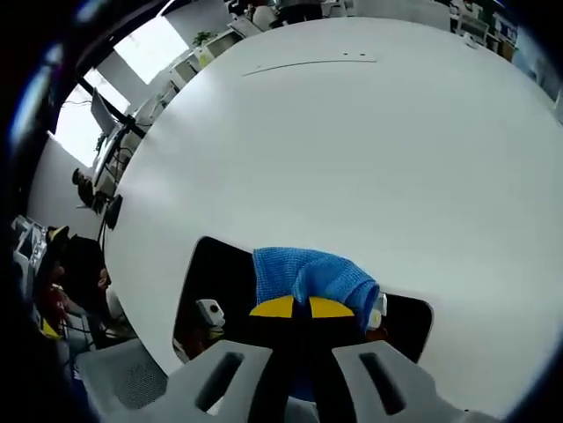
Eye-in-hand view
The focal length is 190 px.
How far is the worktop @ (x=370, y=151) to the cloth @ (x=303, y=273)? Tell me briefly.
Looks like 131mm.
Depth ordering question: the worktop @ (x=370, y=151) in front of the cloth @ (x=303, y=273) relative to the camera?
No.
Tell me how far into the scene the surface at (x=414, y=129) sits, measured from the camera. Tell me briefly.
It's about 152mm away.
Can you see whether the surface at (x=335, y=318) or the surface at (x=158, y=319) is farther from the camera? Tell me briefly.
The surface at (x=158, y=319) is deeper.
am i right that the surface at (x=386, y=313) is further from camera than the surface at (x=193, y=305)
No.
